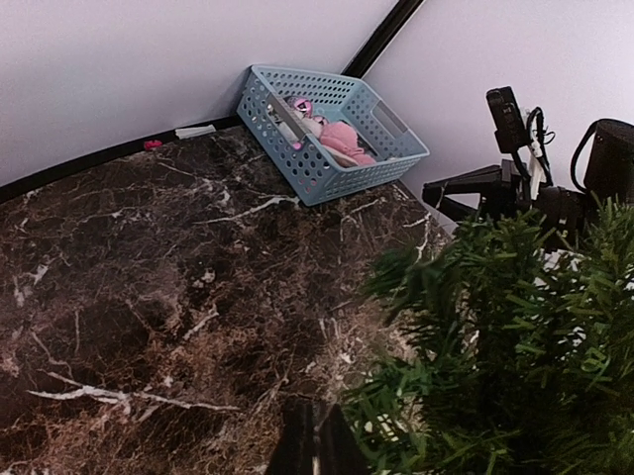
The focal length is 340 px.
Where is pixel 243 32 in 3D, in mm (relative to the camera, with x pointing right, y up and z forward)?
(-81, 256, 362)

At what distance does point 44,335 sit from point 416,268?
0.271 m

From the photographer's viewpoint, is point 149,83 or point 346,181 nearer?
point 149,83

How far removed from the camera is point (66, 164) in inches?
11.97

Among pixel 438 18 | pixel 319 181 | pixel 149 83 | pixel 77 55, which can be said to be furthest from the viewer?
pixel 438 18

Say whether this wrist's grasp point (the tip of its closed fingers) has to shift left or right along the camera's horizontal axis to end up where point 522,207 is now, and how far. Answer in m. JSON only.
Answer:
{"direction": "right", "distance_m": 0.176}

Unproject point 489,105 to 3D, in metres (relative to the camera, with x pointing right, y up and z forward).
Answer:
(0.148, 0.109, 0.237)

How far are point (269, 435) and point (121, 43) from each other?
380 millimetres

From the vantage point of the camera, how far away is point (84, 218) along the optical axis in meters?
0.271

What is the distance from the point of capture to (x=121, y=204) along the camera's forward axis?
0.990 feet

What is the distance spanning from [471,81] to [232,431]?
2.187 ft

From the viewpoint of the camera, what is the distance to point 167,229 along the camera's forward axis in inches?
12.49

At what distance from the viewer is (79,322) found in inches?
8.79

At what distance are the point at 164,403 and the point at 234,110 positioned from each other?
43.0cm

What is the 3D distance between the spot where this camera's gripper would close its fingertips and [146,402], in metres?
0.194

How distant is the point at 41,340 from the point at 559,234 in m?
0.428

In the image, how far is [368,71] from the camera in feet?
2.166

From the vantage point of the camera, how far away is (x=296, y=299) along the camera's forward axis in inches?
13.91

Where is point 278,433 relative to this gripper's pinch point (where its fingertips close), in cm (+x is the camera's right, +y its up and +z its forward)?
(-2.8, -11.4, 16.7)

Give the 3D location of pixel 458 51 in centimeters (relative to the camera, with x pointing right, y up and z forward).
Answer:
(28.6, 35.8, 54.1)

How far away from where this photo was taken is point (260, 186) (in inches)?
16.54

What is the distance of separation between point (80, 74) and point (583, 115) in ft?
2.443

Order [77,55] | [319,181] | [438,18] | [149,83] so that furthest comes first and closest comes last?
[438,18] → [319,181] → [149,83] → [77,55]

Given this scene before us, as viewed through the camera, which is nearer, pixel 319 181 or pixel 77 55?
pixel 77 55

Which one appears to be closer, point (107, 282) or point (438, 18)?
point (107, 282)

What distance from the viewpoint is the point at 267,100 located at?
0.412 metres

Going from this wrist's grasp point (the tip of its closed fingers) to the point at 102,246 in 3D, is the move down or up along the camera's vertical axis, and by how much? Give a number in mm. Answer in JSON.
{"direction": "up", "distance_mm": 47}
